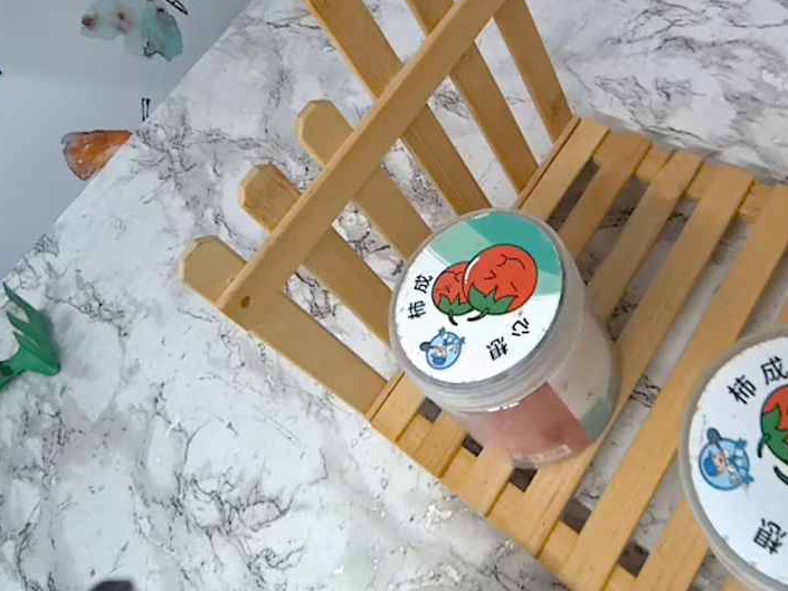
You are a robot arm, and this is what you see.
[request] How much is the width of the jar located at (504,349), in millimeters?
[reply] 75mm
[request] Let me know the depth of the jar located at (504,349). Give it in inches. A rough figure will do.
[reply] 12in
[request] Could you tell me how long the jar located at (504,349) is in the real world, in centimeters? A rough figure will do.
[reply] 11cm
